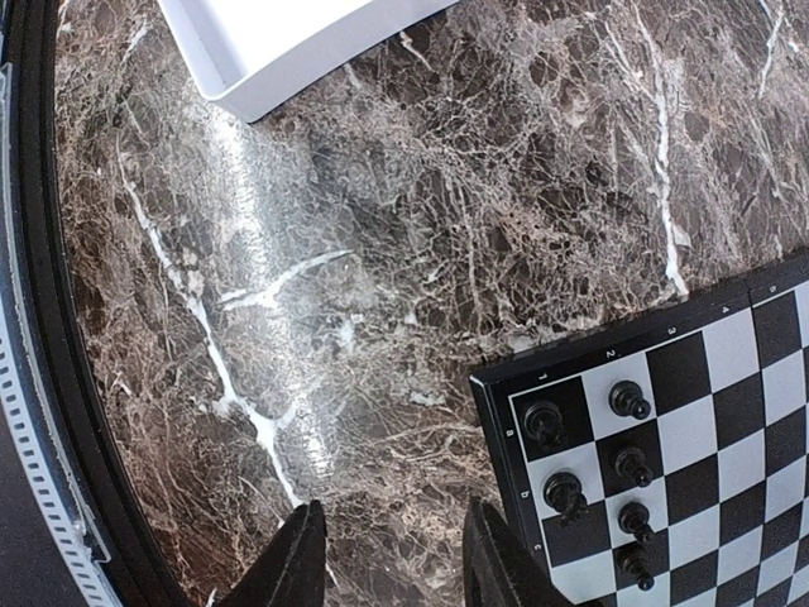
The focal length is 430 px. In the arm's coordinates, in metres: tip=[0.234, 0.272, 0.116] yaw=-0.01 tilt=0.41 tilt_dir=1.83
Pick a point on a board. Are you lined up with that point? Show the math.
Board: pixel (717, 361)
Where the gripper would land: (420, 406)
Gap right in the image ≈ 0.140 m
Gap up in the image ≈ 0.022 m
Image right, in the arm's axes = (cos(yaw), sin(yaw)) = (cos(-0.01), sin(-0.01)) = (1.000, -0.010)
Image up, in the arm's axes = (-sin(yaw), cos(yaw)) = (0.010, 1.000)
Move = gap right × image right + gap up × image up = 0.140 × (1.000, -0.010) + 0.022 × (0.010, 1.000) = (0.140, 0.021) m
New position = tip + move = (0.234, 0.272) + (0.140, 0.021) = (0.374, 0.293) m
Length of the move = √(0.140² + 0.021²) = 0.142 m
Lined up (within 0.02 m)? 0.142 ≥ 0.02, so no
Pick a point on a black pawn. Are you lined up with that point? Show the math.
Black pawn: pixel (627, 401)
Where the gripper would land: (420, 406)
Gap right in the image ≈ 0.088 m
Gap up in the image ≈ 0.008 m
Image right, in the arm's axes = (cos(yaw), sin(yaw)) = (cos(-0.01), sin(-0.01)) = (1.000, -0.010)
Image up, in the arm's axes = (-sin(yaw), cos(yaw)) = (0.010, 1.000)
Move = gap right × image right + gap up × image up = 0.088 × (1.000, -0.010) + 0.008 × (0.010, 1.000) = (0.088, 0.007) m
New position = tip + move = (0.234, 0.272) + (0.088, 0.007) = (0.322, 0.279) m
Length of the move = √(0.088² + 0.007²) = 0.088 m
Lined up (within 0.02 m)? 0.088 ≥ 0.02, so no
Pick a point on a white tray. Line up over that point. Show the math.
White tray: pixel (250, 51)
Where the gripper would land: (420, 406)
Gap right in the image ≈ -0.088 m
Gap up in the image ≈ 0.181 m
Image right, in the arm's axes = (cos(yaw), sin(yaw)) = (cos(-0.01), sin(-0.01)) = (1.000, -0.010)
Image up, in the arm's axes = (-sin(yaw), cos(yaw)) = (0.010, 1.000)
Move = gap right × image right + gap up × image up = -0.088 × (1.000, -0.010) + 0.181 × (0.010, 1.000) = (-0.086, 0.182) m
New position = tip + move = (0.234, 0.272) + (-0.086, 0.182) = (0.148, 0.454) m
Length of the move = √((-0.086)² + 0.182²) = 0.201 m
Lined up to begin with (within 0.02 m)? 0.201 ≥ 0.02, so no
